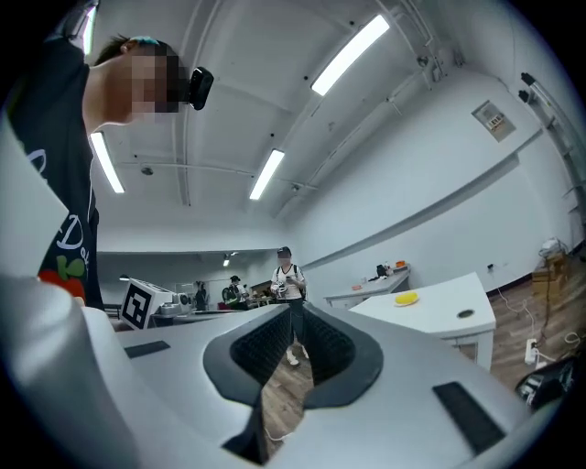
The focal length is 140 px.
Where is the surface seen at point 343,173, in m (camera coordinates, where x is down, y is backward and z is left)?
(-1.231, -2.609, -1.033)

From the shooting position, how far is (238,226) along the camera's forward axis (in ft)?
11.736

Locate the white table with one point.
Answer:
(444, 308)

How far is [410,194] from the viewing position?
1630mm

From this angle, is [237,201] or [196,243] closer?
[196,243]

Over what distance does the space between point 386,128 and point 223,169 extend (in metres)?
2.897

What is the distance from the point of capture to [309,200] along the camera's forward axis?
3.505 meters

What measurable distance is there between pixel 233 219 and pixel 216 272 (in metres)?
3.119

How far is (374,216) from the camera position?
6.990 feet

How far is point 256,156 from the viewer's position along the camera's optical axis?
7.997 ft

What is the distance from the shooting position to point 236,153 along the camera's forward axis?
226.6 cm

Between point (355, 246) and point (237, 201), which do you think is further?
point (237, 201)

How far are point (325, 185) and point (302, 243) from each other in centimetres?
163.7

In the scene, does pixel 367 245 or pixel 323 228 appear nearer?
pixel 367 245

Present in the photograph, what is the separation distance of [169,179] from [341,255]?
403.5 cm

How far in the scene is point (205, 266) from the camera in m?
5.201

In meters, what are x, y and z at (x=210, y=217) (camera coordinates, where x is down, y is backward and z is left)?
(-0.416, -3.248, 2.149)

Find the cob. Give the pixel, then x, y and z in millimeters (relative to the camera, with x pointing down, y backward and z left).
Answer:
(406,298), at (362, -605, -637)

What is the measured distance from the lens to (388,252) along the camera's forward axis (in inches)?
79.38
